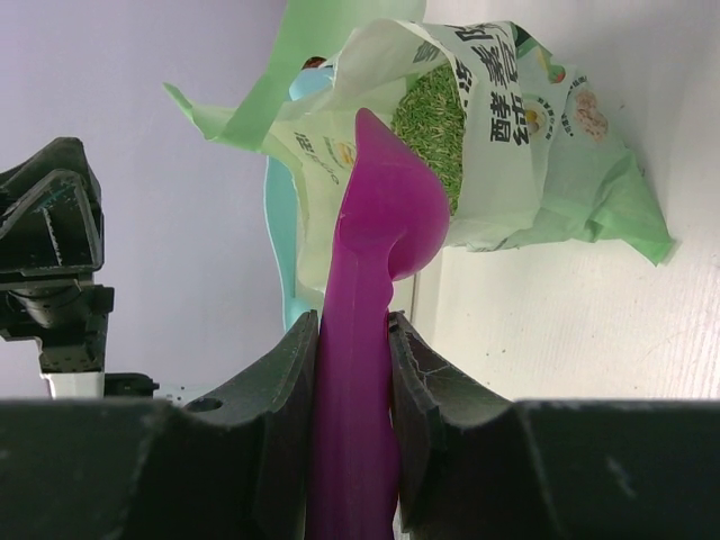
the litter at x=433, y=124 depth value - 359 mm
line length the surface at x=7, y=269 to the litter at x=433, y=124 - 329 mm
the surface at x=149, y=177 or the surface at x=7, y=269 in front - the surface at x=7, y=269
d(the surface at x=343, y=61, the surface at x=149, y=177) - 809 mm
